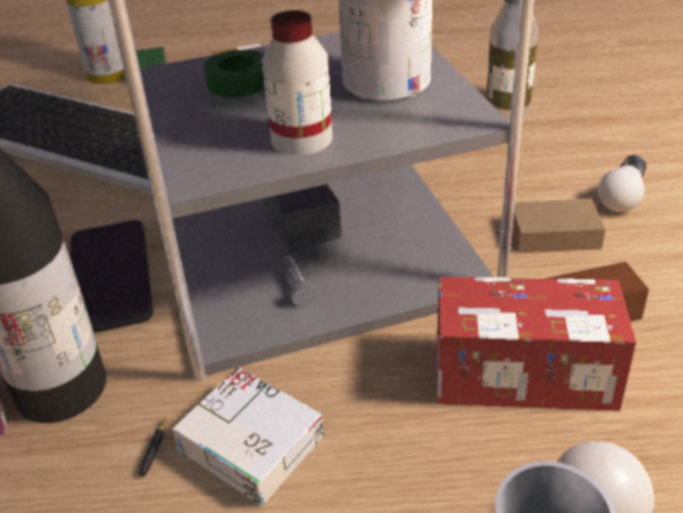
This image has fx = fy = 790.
How far is the spot at column 568, row 471 from where the picture was taken (m)?
=> Approx. 0.492m.
Depth reading at the jar at column 385, row 24 (m)?
=> Approx. 0.619m.
Please tell me the depth of the block at column 306, row 216 as seen from the camera. Report lengths in m.
=> Approx. 0.768m.
Which is closest to the camera between the phone at column 112, row 274 and the spot at column 506, row 19?
=> The phone at column 112, row 274.
Which of the spot at column 142, row 181 and the box at column 533, row 343 is at the front, depth-wise?
=> The box at column 533, row 343.
